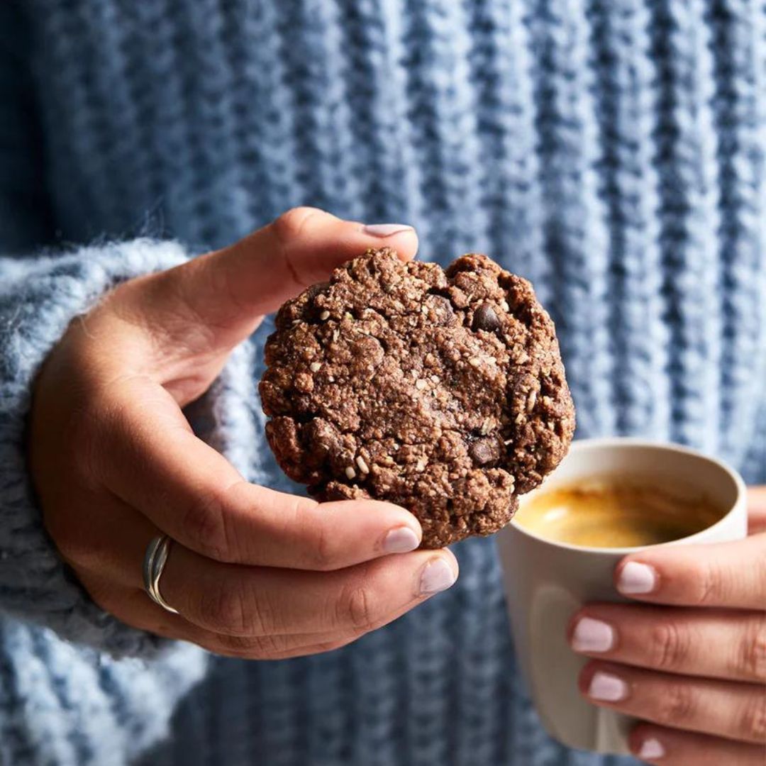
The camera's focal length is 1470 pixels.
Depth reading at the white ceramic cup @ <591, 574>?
Approx. 38.1 centimetres
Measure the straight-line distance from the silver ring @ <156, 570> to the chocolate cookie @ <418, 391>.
Approx. 7.6 centimetres
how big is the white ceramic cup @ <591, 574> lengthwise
Approx. 8.0 centimetres
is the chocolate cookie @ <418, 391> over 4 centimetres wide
Yes
